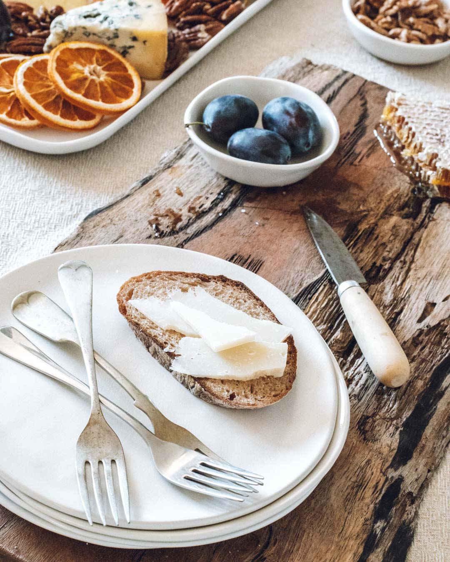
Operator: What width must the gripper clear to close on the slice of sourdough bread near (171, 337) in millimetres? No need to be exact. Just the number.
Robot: 70
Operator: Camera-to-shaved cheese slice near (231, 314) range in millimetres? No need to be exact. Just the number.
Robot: 489
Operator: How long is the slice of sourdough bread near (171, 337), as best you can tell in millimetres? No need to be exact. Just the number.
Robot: 117
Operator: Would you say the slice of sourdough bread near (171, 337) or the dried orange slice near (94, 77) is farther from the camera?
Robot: dried orange slice
